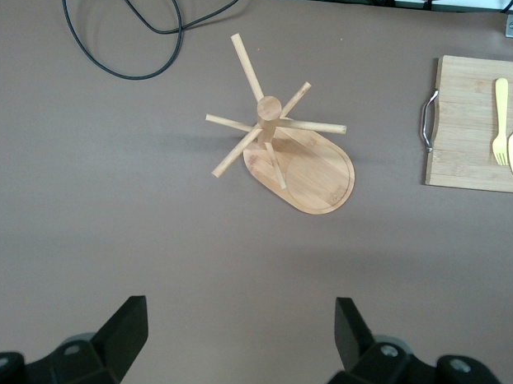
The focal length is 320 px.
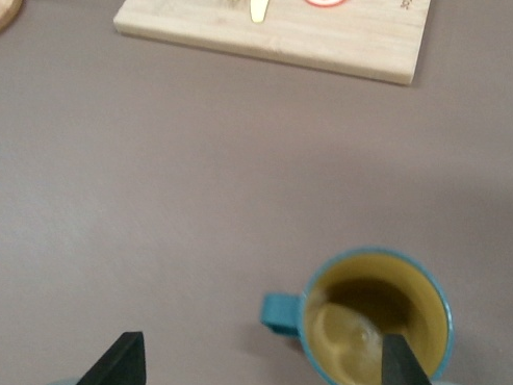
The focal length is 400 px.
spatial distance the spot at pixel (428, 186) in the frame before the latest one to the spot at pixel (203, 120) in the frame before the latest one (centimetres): 44.5
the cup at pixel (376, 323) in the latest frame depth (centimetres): 25.8
